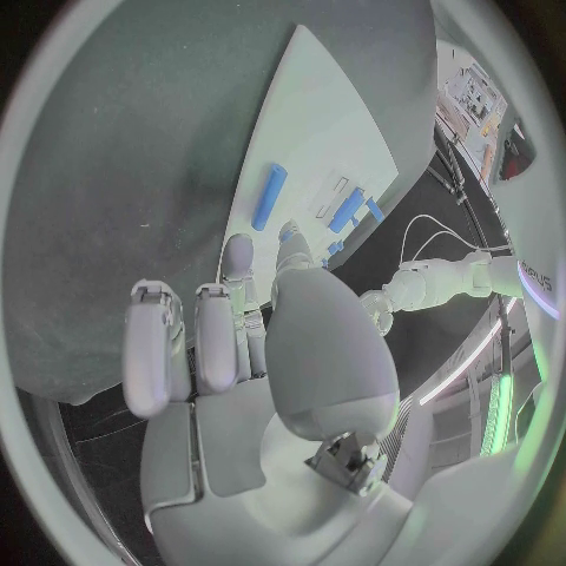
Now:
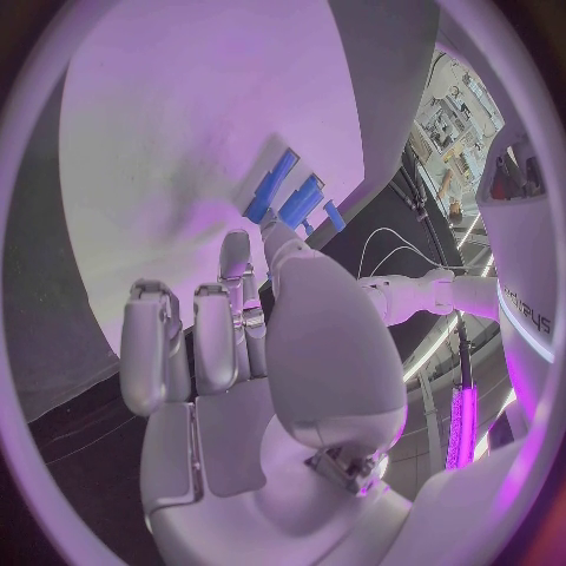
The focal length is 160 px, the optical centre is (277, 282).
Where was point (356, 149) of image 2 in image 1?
[386, 156]
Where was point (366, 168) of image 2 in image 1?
[397, 165]
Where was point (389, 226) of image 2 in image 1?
[428, 213]
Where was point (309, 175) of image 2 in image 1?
[354, 187]
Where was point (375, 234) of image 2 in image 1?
[415, 221]
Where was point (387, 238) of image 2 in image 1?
[426, 224]
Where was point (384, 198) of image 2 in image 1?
[424, 184]
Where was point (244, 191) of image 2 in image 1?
[316, 201]
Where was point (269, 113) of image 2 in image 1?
[330, 158]
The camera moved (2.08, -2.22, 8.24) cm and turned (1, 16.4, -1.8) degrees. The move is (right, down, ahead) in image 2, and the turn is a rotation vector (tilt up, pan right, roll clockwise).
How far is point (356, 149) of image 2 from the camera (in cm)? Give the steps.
In image 1: (386, 156)
Lens distortion: too large to triangulate
Depth ~ 16.6 cm
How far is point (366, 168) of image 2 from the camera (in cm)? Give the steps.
In image 1: (397, 165)
Lens distortion: too large to triangulate
Depth ~ 24.1 cm
